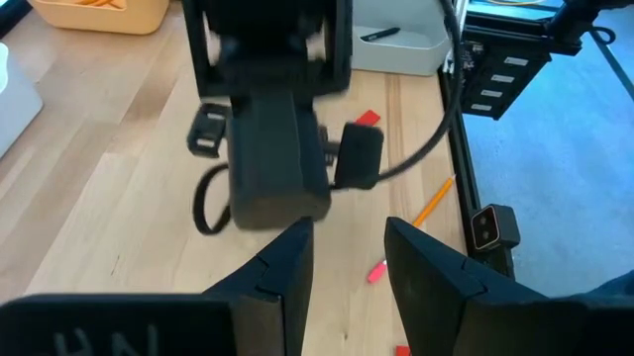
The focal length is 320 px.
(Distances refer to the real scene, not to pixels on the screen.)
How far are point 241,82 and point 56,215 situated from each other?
1.121ft

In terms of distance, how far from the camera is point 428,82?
55.4 centimetres

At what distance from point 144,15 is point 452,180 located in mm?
546

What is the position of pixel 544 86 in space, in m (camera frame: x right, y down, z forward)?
(1.327, -0.560, 1.878)

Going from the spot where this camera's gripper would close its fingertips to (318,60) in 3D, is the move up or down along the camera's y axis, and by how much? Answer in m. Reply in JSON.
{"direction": "up", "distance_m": 0.085}

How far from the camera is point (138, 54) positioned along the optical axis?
1.708ft

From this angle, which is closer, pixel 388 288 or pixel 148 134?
pixel 388 288

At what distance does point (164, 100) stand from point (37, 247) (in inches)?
9.62

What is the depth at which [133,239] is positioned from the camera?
0.360 metres

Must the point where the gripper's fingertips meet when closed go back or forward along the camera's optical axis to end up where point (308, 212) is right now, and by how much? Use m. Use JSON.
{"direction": "forward", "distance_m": 0.062}

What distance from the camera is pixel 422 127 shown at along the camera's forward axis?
1.629 feet

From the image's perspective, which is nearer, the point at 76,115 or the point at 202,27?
the point at 202,27

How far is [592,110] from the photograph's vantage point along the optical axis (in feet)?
5.906

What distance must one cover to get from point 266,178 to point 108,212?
315 mm

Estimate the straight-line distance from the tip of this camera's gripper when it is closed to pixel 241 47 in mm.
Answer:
117

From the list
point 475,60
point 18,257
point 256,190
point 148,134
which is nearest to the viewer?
point 256,190

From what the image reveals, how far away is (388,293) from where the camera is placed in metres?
0.355

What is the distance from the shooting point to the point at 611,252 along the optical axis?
131.6 cm

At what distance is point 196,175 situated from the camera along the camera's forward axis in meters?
0.411

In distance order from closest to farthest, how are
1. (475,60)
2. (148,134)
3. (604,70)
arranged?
1. (148,134)
2. (475,60)
3. (604,70)

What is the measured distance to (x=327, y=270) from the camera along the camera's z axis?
36.2 centimetres

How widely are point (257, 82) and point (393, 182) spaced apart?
0.302 m

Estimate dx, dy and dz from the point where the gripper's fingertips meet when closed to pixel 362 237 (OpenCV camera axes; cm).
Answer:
(4.1, 4.9, 27.8)

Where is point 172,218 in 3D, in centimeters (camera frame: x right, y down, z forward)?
(-17.4, 4.4, 37.8)

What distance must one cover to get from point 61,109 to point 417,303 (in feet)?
1.811

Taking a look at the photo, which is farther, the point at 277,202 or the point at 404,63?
the point at 404,63

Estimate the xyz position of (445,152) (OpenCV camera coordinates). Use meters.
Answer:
(0.185, -0.042, 0.472)
